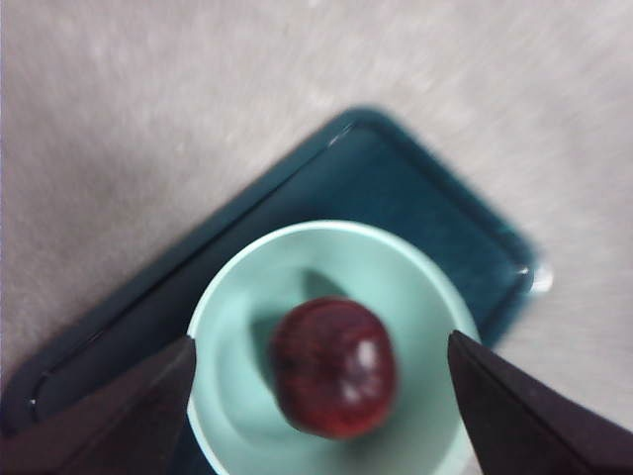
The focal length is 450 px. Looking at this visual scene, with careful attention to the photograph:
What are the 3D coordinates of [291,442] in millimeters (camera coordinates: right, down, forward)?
(-16, 99, 219)

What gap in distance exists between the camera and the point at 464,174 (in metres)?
0.297

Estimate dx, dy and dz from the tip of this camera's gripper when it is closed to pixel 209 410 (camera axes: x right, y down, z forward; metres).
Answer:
(-0.048, 0.041, 0.063)

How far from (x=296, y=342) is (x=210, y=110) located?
0.541ft

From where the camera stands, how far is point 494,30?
34.9cm

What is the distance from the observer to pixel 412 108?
0.310m

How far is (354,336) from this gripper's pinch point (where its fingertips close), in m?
0.069

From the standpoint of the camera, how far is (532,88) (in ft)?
1.098

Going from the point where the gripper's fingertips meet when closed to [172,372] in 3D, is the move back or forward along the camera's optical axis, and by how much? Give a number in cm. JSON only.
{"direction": "back", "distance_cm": 1.8}

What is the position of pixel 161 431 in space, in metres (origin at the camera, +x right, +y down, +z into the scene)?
(-0.037, 0.044, 0.102)

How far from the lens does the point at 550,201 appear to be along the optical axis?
0.991ft

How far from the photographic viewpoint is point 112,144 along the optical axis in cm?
26.4

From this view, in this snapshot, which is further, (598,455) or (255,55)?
(255,55)

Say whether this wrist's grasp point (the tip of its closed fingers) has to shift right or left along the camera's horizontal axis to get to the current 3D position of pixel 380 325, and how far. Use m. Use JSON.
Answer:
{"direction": "right", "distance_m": 0.024}

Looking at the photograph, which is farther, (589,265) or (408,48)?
(408,48)

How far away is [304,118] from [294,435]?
0.621ft

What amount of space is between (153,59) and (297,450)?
24.8 cm

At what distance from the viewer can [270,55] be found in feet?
1.002

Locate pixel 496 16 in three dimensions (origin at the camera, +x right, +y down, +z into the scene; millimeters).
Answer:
(135, -174, 355)

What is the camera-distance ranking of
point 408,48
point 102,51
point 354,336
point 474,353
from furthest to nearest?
point 408,48 → point 102,51 → point 354,336 → point 474,353

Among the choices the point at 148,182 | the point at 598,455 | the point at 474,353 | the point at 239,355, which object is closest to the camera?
the point at 598,455

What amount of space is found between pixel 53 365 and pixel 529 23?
1.310 ft

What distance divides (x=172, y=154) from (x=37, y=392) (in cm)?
14.2

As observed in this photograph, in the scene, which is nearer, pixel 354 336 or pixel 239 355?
pixel 354 336

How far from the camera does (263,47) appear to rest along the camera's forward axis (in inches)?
12.09

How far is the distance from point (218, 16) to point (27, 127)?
0.141 meters

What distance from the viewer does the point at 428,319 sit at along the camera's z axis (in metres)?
0.215
